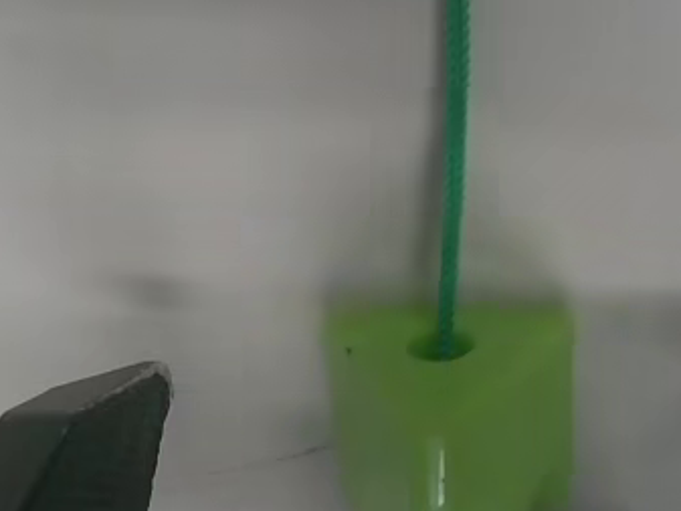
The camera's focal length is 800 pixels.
Operator: Depth of the spot at <653, 249> from the viewer in cm? Format: JSON
Robot: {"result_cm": 9.9}
Operator: Depth of the spot at <150, 271> from the viewer in cm? Format: JSON
Robot: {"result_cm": 11.3}
Operator: Depth of the spot at <267, 158> from the viewer in cm? Format: JSON
Robot: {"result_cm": 10.3}
Operator: Depth of the spot at <679, 269> from the viewer in cm? Format: JSON
Robot: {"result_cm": 9.9}
Operator: Depth of the spot at <229, 291> from the viewer in cm? Format: JSON
Robot: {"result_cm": 11.0}
Operator: Depth of the spot at <570, 239> from the viewer in cm? Format: JSON
Robot: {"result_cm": 10.0}
Operator: Find the depth of the spot at <677, 362>. Answer in cm. Format: JSON
Robot: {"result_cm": 10.4}
